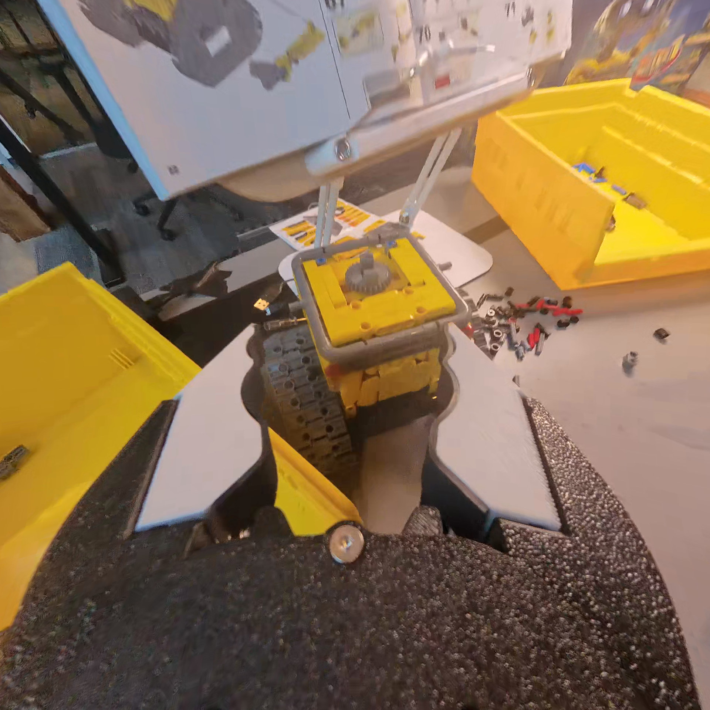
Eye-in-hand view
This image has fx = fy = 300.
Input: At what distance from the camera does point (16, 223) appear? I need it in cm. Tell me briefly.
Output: Looks like 163.0cm.
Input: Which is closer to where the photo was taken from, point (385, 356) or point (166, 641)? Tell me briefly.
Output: Closer: point (166, 641)
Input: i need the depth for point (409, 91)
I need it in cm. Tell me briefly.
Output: Its depth is about 18.4cm.
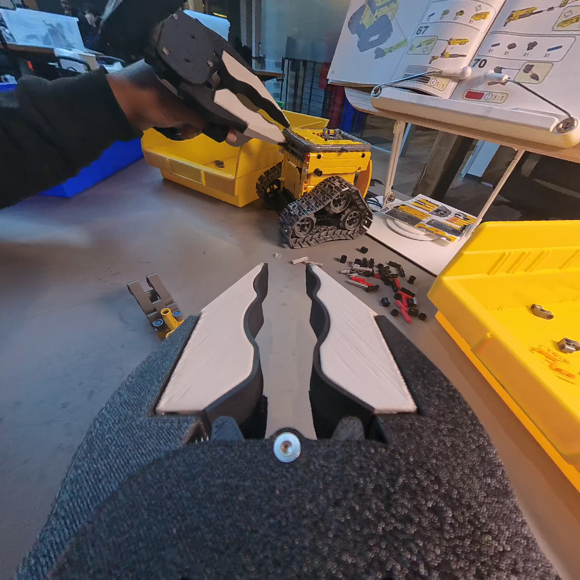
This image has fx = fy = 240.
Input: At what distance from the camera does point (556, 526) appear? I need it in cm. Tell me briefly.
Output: Looks like 14.1cm.
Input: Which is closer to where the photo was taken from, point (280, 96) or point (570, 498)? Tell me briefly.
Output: Closer: point (570, 498)
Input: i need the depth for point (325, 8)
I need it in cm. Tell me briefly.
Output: Its depth is about 377.3cm.
